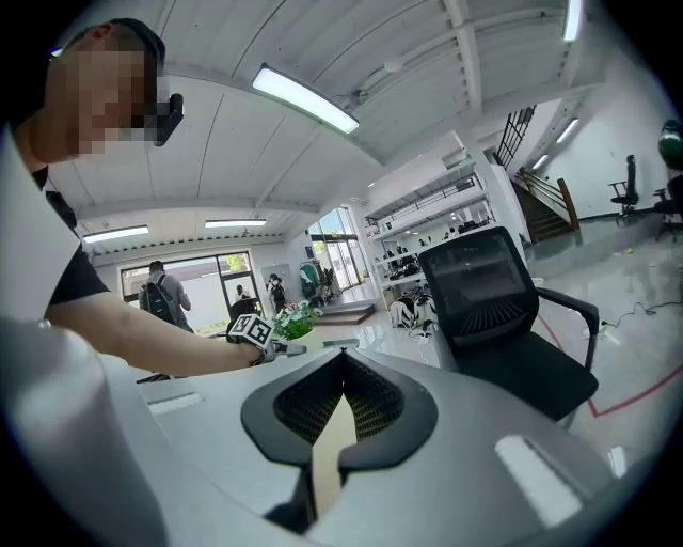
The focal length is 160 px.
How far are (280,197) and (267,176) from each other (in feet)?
2.386

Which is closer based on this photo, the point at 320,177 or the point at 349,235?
the point at 320,177

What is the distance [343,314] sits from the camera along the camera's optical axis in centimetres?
359.2

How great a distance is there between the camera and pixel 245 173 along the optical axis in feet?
6.599

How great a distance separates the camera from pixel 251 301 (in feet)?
4.229

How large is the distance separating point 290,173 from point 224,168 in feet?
3.461

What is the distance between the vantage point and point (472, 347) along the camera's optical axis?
565mm

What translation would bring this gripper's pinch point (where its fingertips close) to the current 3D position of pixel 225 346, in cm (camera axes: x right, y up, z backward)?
(-26.8, -13.2, -19.5)

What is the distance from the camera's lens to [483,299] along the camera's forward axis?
1.854 ft

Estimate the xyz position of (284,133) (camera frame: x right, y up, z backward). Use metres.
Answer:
(-0.742, 1.671, -1.589)

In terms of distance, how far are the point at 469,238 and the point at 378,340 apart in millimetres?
1826

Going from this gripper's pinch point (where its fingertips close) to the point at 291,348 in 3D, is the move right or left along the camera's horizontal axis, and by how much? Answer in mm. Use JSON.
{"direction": "left", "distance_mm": 140}

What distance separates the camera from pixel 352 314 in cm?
334.3

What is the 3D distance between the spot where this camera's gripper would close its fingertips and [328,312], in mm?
4164

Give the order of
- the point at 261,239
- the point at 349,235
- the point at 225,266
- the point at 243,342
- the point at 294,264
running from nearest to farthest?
the point at 243,342
the point at 225,266
the point at 261,239
the point at 294,264
the point at 349,235

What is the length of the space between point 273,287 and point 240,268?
1534 mm

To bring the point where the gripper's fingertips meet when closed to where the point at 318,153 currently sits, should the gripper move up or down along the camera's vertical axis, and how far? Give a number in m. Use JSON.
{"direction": "up", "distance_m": 1.812}

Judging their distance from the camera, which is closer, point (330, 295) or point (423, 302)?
point (423, 302)

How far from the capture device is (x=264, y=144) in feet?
5.422

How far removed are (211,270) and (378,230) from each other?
4264 millimetres

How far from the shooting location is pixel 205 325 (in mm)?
3143

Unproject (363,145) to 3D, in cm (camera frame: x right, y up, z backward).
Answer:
(31.6, 198.1, -225.0)

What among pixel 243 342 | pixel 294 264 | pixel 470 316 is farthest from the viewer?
pixel 294 264

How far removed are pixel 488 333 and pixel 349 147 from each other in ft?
8.422

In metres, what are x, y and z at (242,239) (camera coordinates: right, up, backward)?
(-2.874, 0.777, -4.093)

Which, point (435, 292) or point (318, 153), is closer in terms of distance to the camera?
point (435, 292)

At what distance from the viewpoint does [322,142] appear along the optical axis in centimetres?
196.3
